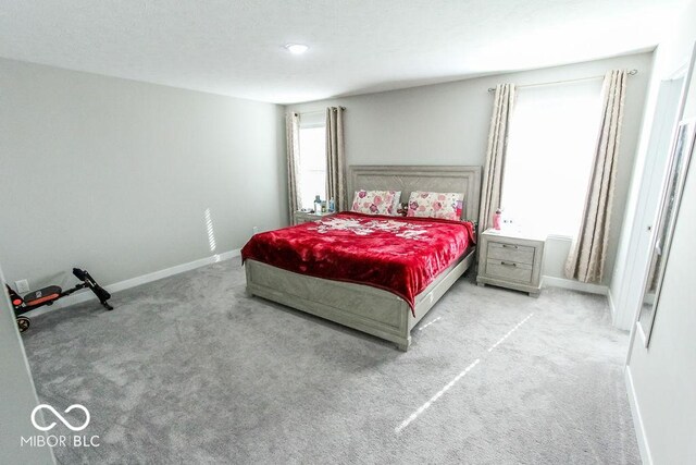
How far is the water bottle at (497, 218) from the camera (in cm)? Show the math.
Opposite edges: (497, 208), (497, 229)
Actual size: about 25.8 cm
Size in the image = 229 - 208 = 21 px
Focal length: about 320 px
Distance from the camera = focal length * actual size / size in the image = 320 * 25.8 / 21 = 393.1 cm
